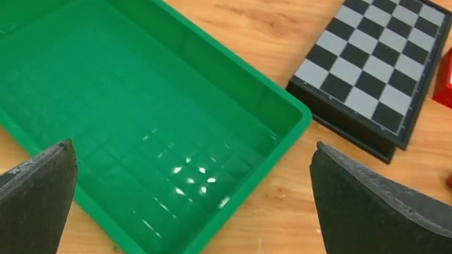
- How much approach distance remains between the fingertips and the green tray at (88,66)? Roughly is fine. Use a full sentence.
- The green tray lies ahead of the gripper tips, along the gripper axis, by 277 millimetres.
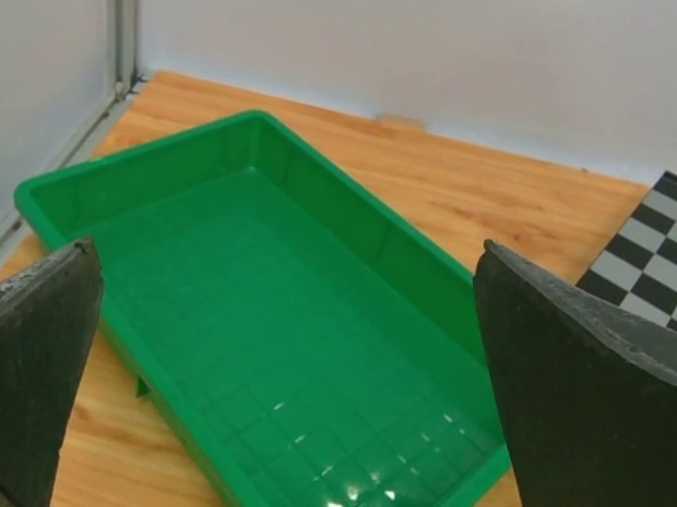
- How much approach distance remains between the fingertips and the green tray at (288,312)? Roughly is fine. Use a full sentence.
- The green tray lies ahead of the gripper tips, along the gripper axis, by 159 millimetres.
